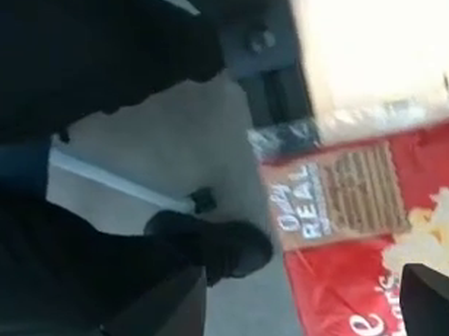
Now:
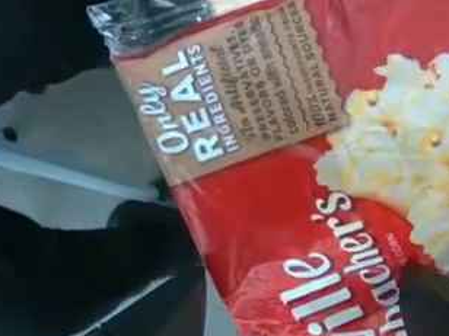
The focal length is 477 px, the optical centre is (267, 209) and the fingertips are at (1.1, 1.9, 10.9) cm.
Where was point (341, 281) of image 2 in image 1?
out of view
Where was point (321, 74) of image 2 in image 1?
[395, 194]
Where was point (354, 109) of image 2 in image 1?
[414, 220]
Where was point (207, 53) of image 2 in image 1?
[321, 169]
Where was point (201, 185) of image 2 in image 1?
[304, 254]
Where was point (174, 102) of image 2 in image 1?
[294, 197]
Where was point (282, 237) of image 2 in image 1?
[351, 300]
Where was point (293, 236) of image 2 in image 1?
[360, 300]
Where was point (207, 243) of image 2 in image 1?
[300, 296]
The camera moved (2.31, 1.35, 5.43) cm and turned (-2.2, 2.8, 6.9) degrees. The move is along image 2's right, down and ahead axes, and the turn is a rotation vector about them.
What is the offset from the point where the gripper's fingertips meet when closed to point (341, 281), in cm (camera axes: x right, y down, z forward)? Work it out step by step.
In image 1: out of view, so can't triangulate
Depth by eye ≈ 10.7 cm
Right of the camera = (x − centre x) × depth / focal length = (341 − 267) × 10.7 / 477 = 1.7 cm
Down from the camera = (y − centre y) × depth / focal length = (281 − 209) × 10.7 / 477 = 1.6 cm
From the fingertips = (right, down, depth) − fingertips = (1.7, 1.6, 10.7) − (1.1, 1.9, 10.9) = (0.6, -0.3, -0.2) cm
Between the fingers? yes
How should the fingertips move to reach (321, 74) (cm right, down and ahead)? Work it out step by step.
In image 1: (395, 194)
Lens distortion: small
With the camera's turn undone = (395, 194) rotated by (2.2, -2.8, -6.9) degrees = (367, 162)
Disparity in y = 162 − 74 = 88 px
Pixels from centre = 162 − 209 = -47 px
Depth = (focal length × move down − pixels from centre × move ahead) / disparity = (477 × 1.35 − (-47) × 5.43) / 88 = (643.95 − (-255.21)) / 88 = 899.16 / 88 = 10.2 cm
Right of the camera = (x − centre x) × depth / focal length = (321 − 267) × 10.2 / 477 = 1.2 cm
Down from the camera = (y − centre y) × depth / focal length = (74 − 209) × 10.2 / 477 = -2.9 cm
From the fingertips = (right, down, depth) − fingertips = (1.2, -2.9, 10.2) − (1.1, 1.9, 10.9) = (0.1, -4.8, -0.7) cm
Between the fingers? no
